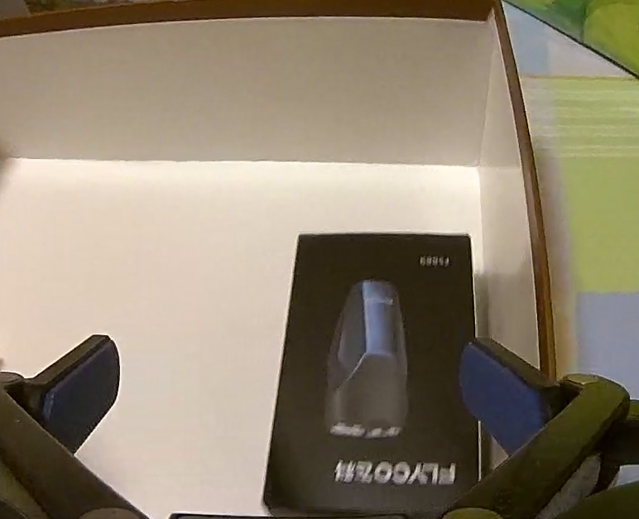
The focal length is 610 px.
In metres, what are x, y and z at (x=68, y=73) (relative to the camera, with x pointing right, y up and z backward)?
(-0.147, 0.107, -0.329)

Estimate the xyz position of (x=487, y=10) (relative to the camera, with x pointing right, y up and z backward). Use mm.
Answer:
(80, 115, -267)

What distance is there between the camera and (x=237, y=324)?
315 mm

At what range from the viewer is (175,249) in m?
0.345

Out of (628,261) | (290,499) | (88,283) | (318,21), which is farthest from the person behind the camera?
(88,283)

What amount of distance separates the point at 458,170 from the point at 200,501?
9.07 inches

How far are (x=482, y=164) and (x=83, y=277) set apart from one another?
0.239m

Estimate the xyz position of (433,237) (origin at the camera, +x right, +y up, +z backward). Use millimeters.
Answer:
(51, 10, -277)

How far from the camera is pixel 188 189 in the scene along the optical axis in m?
0.370

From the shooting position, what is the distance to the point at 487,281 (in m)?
0.305

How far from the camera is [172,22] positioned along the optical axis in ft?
0.968

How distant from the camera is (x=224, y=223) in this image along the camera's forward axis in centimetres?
35.3

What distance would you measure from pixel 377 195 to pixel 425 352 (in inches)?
5.13

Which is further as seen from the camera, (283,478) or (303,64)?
(303,64)

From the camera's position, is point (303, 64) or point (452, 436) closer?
point (452, 436)

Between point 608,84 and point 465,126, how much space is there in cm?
14.4

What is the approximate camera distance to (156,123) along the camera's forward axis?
356 millimetres

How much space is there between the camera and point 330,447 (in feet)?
0.747

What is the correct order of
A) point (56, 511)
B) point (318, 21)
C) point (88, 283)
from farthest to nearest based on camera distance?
point (88, 283), point (318, 21), point (56, 511)

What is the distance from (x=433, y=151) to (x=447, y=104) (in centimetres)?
3.8

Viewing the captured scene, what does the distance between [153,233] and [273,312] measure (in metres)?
0.093

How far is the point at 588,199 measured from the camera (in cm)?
33.7
